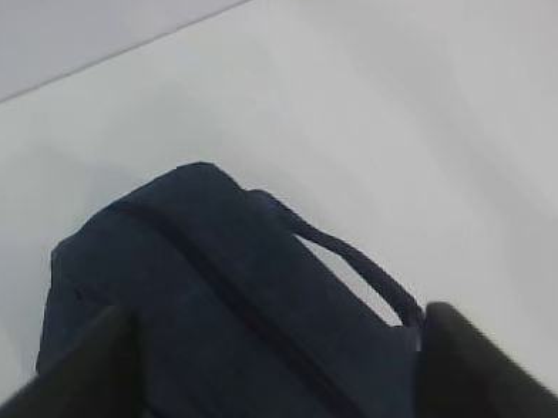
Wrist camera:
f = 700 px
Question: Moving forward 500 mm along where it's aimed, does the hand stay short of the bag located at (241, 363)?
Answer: no

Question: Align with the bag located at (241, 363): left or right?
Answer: left

